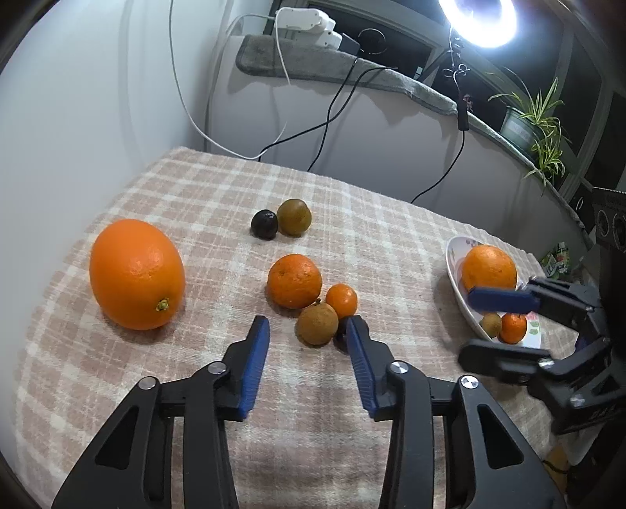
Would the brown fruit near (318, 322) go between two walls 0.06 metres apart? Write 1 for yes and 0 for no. 1
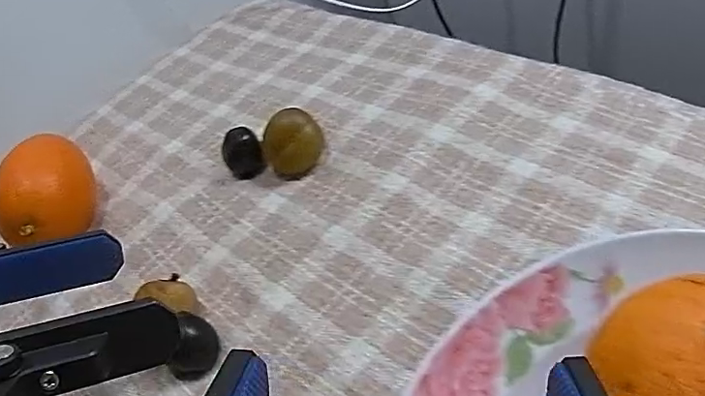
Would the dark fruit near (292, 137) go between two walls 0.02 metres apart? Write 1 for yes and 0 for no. 0
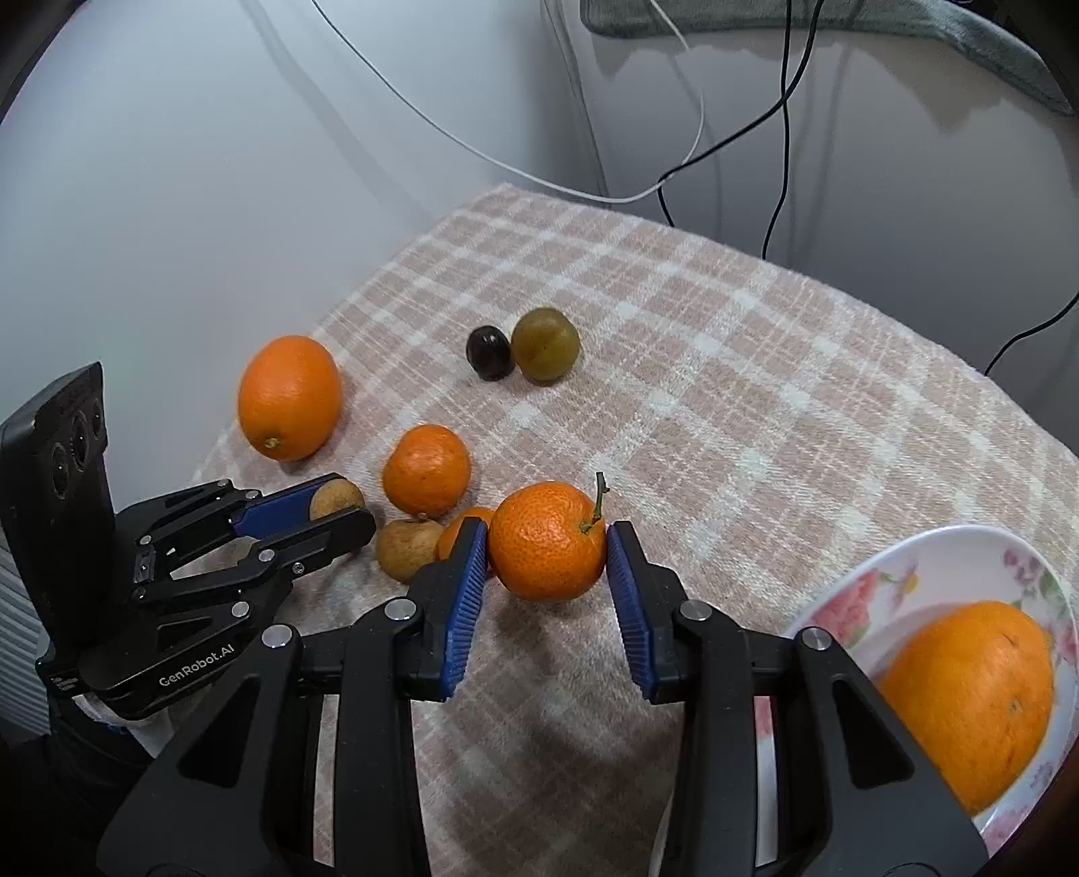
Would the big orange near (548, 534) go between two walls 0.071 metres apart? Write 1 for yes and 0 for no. 1
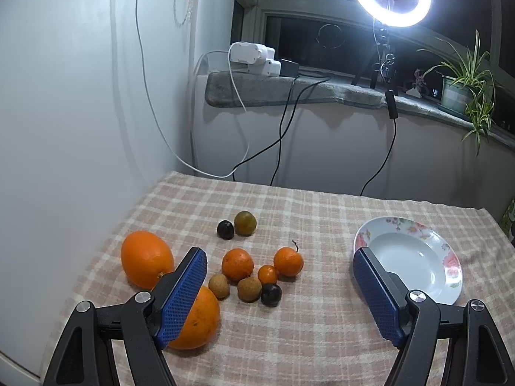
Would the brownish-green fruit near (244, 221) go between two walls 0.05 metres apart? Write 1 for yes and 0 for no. 1
